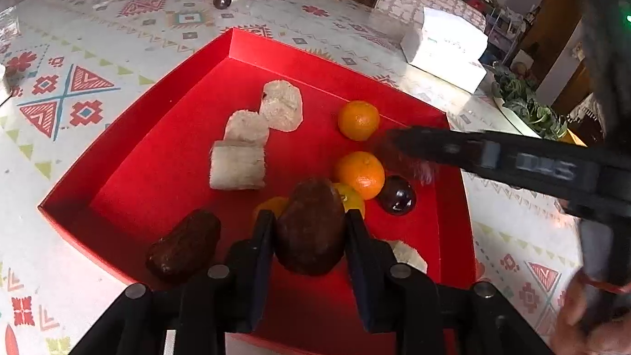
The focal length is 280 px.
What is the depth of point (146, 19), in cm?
29.5
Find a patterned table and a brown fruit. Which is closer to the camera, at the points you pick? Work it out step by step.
Patterned table: at (138, 10), depth ≈ 30.9 cm
Brown fruit: at (310, 230), depth ≈ 9.9 cm
Compare the depths: 9.9 < 30.9
Closer to the camera: brown fruit
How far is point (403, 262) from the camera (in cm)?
12.9
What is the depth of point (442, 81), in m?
0.424
